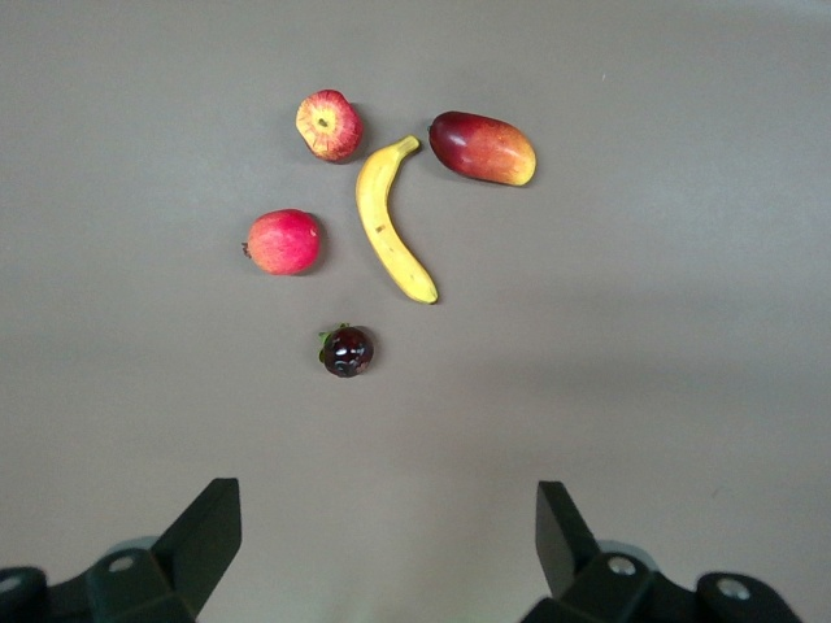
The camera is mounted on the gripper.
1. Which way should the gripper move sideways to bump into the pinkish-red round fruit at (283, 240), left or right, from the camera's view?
left
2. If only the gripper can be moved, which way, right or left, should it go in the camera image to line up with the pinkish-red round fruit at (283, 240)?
left
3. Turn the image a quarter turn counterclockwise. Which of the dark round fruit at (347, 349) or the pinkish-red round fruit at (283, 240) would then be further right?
the dark round fruit
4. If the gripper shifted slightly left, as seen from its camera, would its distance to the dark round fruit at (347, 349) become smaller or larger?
smaller
